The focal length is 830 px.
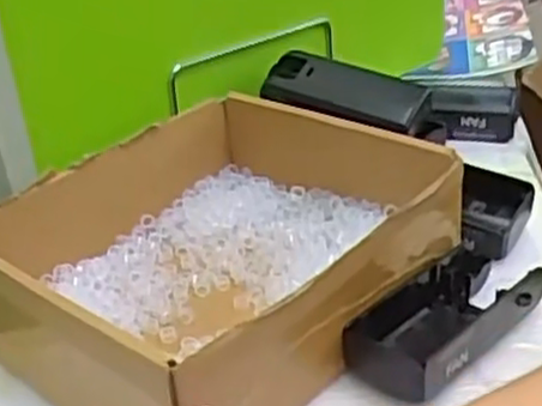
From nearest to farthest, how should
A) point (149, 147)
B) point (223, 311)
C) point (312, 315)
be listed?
point (312, 315) < point (223, 311) < point (149, 147)

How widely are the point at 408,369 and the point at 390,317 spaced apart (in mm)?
47

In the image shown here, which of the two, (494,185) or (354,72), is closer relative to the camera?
(494,185)

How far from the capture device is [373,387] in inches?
15.00

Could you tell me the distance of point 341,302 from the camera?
1.199 ft

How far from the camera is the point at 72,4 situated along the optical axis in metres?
0.531

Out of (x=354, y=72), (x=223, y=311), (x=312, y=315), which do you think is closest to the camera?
(x=312, y=315)

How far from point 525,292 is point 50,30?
35.1cm

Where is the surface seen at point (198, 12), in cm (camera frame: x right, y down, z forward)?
(-4.8, -12.5, 55.0)

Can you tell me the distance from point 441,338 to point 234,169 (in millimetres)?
176

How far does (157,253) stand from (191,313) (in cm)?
5.9

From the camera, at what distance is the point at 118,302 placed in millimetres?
441

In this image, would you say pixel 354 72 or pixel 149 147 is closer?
pixel 149 147

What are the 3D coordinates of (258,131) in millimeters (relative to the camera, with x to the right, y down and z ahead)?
(-8, -43, 506)

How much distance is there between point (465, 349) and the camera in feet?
1.225

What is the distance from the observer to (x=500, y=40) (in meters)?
0.720

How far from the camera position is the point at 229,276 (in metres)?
0.461

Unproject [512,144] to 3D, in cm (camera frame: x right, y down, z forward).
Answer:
(16.4, -4.0, 58.4)

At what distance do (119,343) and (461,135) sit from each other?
1.128 ft

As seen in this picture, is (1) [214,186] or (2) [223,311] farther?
(1) [214,186]

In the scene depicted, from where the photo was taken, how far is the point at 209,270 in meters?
0.469

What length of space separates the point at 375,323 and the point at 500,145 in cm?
23.0

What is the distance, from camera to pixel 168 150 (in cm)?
49.8
